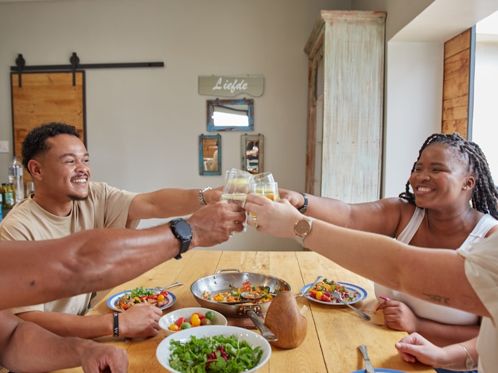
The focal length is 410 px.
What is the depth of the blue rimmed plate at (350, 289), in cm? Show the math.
Opposite edges: (304, 295), (367, 293)
Physical size ≈ 27.2 cm
Size in pixels = √((367 − 304)² + (295 − 293)²) = 63 px
Distance from the camera = focal length × physical size ÷ size in pixels = 410 × 27.2 ÷ 63 = 177.0 cm
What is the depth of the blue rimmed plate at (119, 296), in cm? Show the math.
Opposite edges: (106, 300), (176, 299)
Physical size ≈ 27.9 cm
Size in pixels = √((176 − 106)² + (300 − 299)²) = 70 px
Distance from the camera = focal length × physical size ÷ size in pixels = 410 × 27.9 ÷ 70 = 163.4 cm
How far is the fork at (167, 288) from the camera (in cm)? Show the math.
Opposite edges: (154, 291), (181, 282)
Physical size ≈ 12.4 cm
Size in pixels = √((181 − 154)² + (291 − 282)²) = 28 px
Distance from the camera = focal length × physical size ÷ size in pixels = 410 × 12.4 ÷ 28 = 181.6 cm
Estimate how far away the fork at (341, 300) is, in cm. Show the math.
Opposite edges: (331, 292), (369, 320)
Physical size ≈ 18.8 cm
Size in pixels = √((369 − 331)² + (320 − 292)²) = 47 px
Distance from the camera = focal length × physical size ÷ size in pixels = 410 × 18.8 ÷ 47 = 164.0 cm
